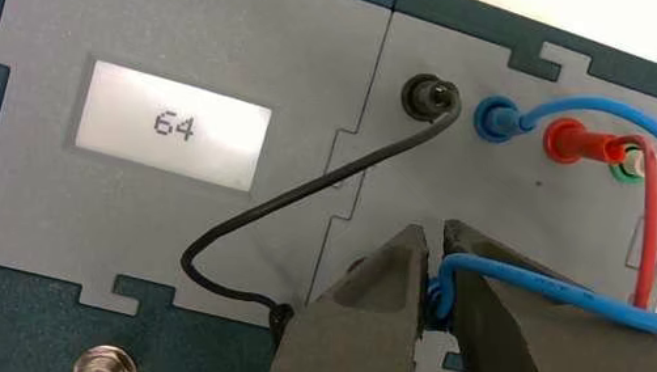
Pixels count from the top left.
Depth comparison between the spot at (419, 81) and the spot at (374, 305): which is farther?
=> The spot at (419, 81), I'd say.
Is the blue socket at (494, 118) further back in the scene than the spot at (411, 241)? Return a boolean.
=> True
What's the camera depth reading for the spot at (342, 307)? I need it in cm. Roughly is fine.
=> Looks like 9 cm.
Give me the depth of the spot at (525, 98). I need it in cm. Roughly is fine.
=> Somewhere near 16 cm.
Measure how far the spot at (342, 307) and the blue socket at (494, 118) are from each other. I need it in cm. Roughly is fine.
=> Around 9 cm.
